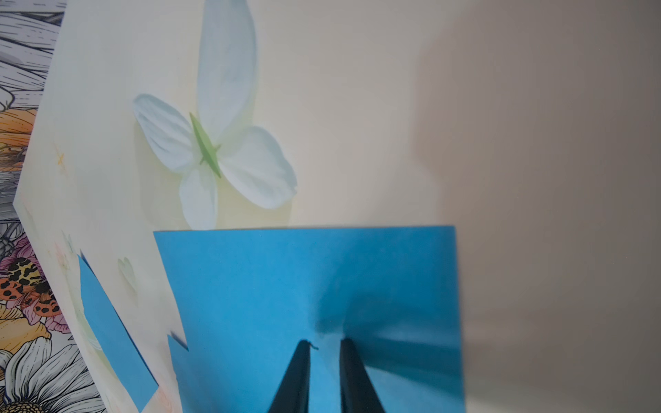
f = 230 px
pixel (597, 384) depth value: 5.6 centimetres.
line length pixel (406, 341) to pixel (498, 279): 3.7 centimetres.
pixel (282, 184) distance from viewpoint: 9.4 centimetres.
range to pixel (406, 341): 8.1 centimetres.
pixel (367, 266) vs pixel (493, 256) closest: Pixel (493, 256).
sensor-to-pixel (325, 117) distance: 7.6 centimetres.
